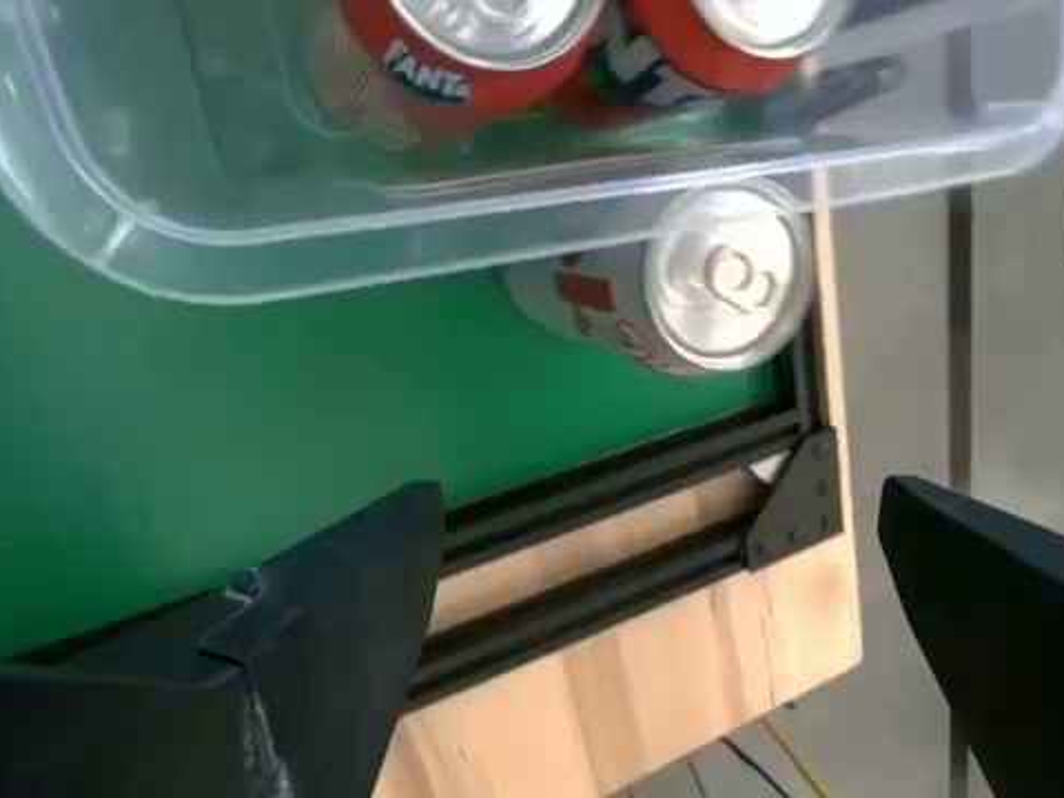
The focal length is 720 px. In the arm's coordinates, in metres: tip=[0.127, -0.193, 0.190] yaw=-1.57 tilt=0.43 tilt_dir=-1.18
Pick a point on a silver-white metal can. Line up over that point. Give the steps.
Silver-white metal can: pixel (710, 282)
Going straight down, the gripper lands at: (443, 351)
Error right in the picture ≈ 0.050 m
Error up in the picture ≈ 0.032 m
Picture right, in the arm's axes = (cos(yaw), sin(yaw)) = (cos(-1.57), sin(-1.57)) = (0.001, -1.000)
Picture up, in the arm's axes = (-sin(yaw), cos(yaw)) = (1.000, 0.001)
Move = error right * picture right + error up * picture up = 0.050 * (0.001, -1.000) + 0.032 * (1.000, 0.001) = (0.032, -0.050) m
New position = tip + move = (0.127, -0.193) + (0.032, -0.050) = (0.159, -0.243) m
Length of the move = sqrt(0.032^2 + (-0.050)^2) = 0.059 m
Lined up to begin with (within 0.02 m)? 0.059 >= 0.02, so no
